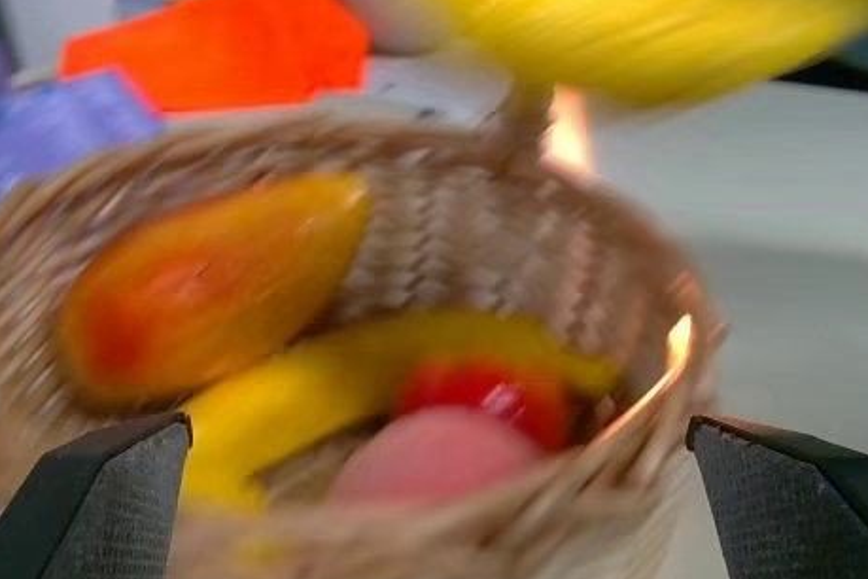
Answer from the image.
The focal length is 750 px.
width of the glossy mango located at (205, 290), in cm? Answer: Somewhere near 5.6 centimeters.
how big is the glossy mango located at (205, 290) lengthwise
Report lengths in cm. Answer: About 10.8 centimeters.
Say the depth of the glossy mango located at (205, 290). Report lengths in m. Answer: The glossy mango located at (205, 290) sits about 0.241 meters away.
